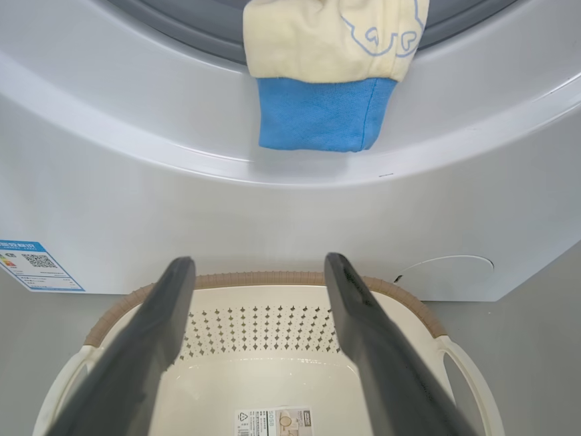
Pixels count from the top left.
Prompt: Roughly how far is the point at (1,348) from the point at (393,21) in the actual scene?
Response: approx. 19.7 in

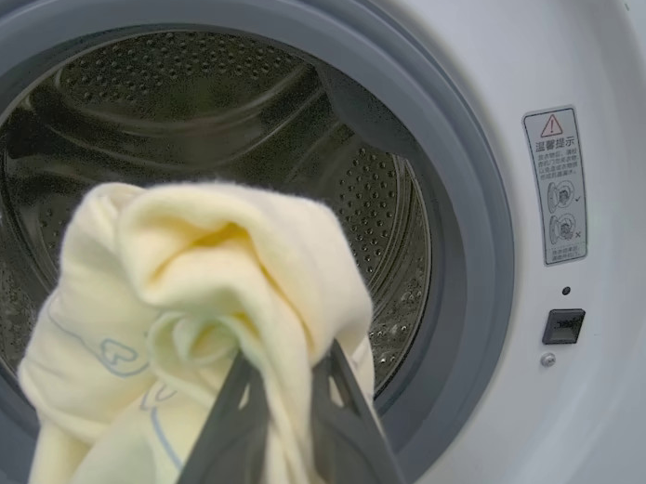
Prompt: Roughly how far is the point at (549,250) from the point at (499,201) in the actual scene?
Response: approx. 1.8 in

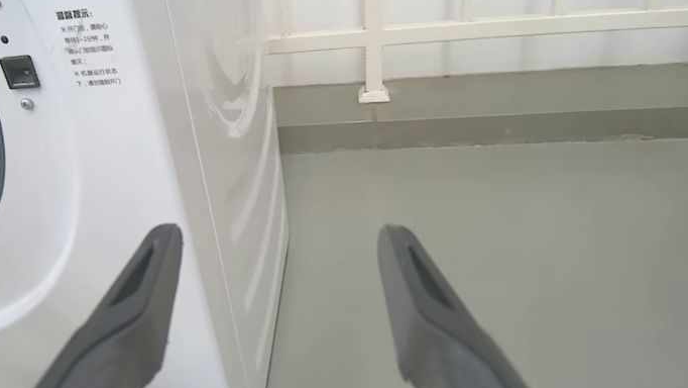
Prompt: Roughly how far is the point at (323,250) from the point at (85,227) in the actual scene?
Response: approx. 19.8 in

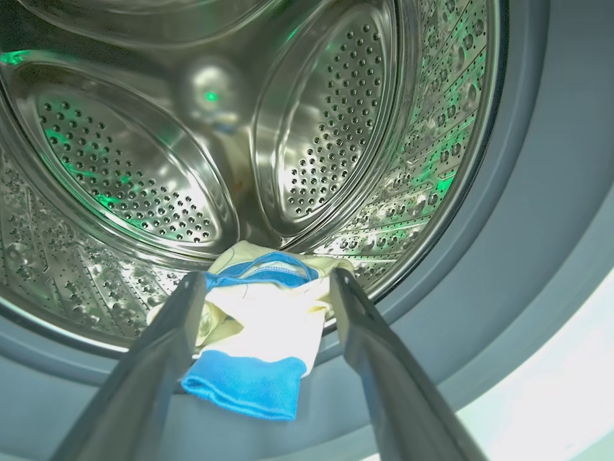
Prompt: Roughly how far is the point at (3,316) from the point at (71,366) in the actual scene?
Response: approx. 1.9 in

